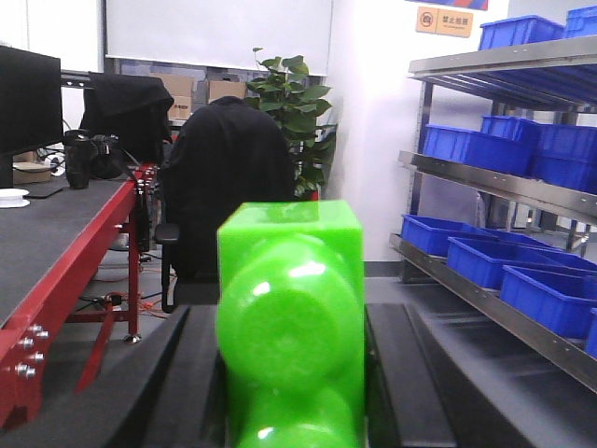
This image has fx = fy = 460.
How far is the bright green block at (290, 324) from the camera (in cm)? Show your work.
True size ≈ 2.9 cm
Endpoints: (216, 324), (365, 324)
Apparent size = 365 − 216 = 149 px
Depth = focal length × true size ÷ apparent size = 460 × 2.9 ÷ 149 = 9.0 cm
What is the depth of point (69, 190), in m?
1.566
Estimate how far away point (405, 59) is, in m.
3.106
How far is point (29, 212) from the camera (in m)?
1.231
